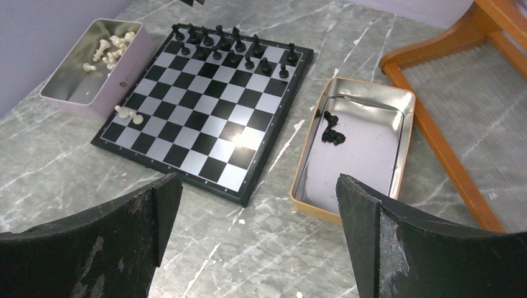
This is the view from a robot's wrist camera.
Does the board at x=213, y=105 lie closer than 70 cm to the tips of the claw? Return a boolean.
true
